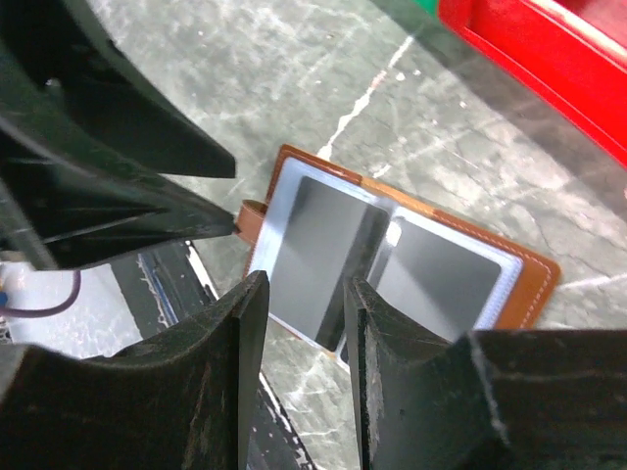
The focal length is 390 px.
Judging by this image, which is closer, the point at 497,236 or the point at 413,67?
the point at 497,236

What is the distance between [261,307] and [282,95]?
15.4cm

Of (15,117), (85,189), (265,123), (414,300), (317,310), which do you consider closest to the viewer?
(15,117)

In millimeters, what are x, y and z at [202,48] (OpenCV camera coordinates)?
(-89, -138, 286)

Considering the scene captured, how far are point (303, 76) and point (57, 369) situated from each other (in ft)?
0.726

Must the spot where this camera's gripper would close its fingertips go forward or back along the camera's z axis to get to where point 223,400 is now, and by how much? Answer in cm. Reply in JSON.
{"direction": "back", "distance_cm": 6.8}

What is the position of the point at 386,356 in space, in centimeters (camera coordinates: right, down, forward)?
(1.1, 2.1, 6.6)

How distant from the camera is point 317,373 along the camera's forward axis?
235mm

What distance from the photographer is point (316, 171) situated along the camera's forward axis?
208 millimetres

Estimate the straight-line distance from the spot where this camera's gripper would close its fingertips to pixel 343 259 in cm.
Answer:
5.6

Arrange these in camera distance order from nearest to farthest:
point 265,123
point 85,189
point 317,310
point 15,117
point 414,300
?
point 15,117
point 85,189
point 414,300
point 317,310
point 265,123

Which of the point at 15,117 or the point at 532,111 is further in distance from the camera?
the point at 532,111

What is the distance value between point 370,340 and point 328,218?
0.128 m

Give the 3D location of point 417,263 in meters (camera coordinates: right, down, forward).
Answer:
(0.045, 0.015, 0.180)

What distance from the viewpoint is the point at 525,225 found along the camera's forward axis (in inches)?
6.36

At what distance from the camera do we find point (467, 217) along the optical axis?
0.577ft

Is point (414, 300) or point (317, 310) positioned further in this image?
point (317, 310)

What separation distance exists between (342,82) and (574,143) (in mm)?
118

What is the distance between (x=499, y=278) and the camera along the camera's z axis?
0.160m

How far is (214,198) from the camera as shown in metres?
0.287

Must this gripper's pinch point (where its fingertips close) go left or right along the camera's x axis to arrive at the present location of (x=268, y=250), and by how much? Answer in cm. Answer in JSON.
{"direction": "left", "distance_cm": 2.7}

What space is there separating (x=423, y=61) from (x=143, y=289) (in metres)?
0.296

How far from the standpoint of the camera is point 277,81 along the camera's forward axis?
0.242 metres

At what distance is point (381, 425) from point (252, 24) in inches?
10.22

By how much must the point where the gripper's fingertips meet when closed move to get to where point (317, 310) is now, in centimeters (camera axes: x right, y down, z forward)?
(0.1, 2.7, 6.6)

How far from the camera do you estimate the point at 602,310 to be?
0.147 meters

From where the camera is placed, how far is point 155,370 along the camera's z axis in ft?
0.163
